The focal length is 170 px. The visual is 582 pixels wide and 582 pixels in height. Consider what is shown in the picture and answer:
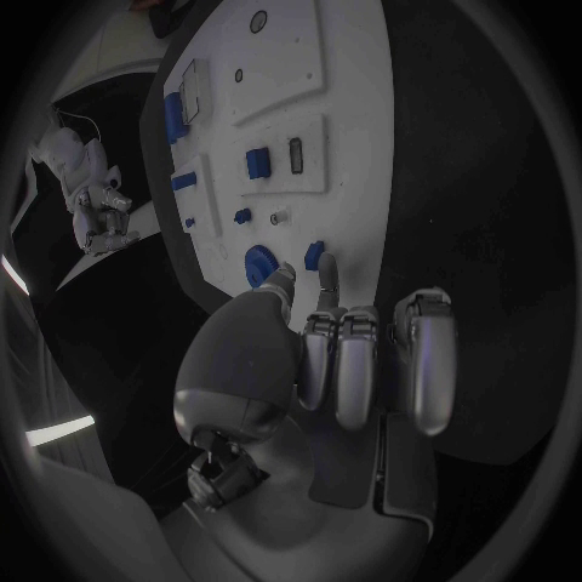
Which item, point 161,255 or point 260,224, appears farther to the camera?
point 161,255

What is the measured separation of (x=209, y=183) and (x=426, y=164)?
257 mm

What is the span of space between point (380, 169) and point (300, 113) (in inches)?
2.96

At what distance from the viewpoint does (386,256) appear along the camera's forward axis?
13.0 cm

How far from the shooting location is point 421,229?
0.10 meters

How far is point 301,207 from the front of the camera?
0.498 ft

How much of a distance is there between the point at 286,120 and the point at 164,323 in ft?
5.59

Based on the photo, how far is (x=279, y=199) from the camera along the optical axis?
0.530 ft

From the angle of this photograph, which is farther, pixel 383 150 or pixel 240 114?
pixel 240 114

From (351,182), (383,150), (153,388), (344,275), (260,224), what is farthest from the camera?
(153,388)

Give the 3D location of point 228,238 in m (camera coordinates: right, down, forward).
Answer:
(-0.105, -0.069, 0.249)

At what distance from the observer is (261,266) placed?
20.5 cm

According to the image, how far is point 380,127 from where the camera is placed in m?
0.08

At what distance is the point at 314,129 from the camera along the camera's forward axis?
0.334ft

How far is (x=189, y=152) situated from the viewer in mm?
210

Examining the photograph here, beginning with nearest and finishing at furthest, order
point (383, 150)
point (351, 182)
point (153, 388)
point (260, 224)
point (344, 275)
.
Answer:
point (383, 150), point (351, 182), point (344, 275), point (260, 224), point (153, 388)

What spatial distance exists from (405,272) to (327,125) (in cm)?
11.5

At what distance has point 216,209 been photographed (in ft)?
0.75

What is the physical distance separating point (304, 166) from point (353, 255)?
7.4cm

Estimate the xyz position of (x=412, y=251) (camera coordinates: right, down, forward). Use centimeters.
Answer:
(9.6, -2.6, 11.3)

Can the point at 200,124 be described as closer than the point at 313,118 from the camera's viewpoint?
No

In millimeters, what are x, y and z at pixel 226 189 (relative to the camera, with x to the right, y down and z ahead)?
(-94, -113, 201)

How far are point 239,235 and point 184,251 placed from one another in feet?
1.03
